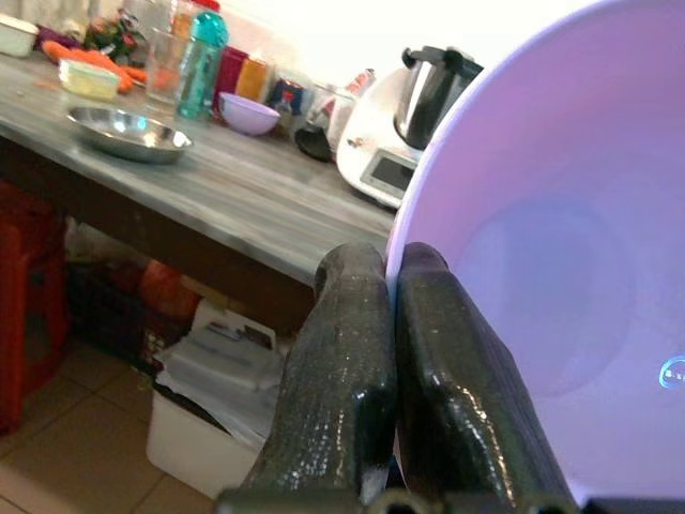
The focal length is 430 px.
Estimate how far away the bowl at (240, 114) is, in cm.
91.2
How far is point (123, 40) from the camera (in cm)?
100.1
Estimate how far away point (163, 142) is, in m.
0.599
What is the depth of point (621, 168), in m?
0.124
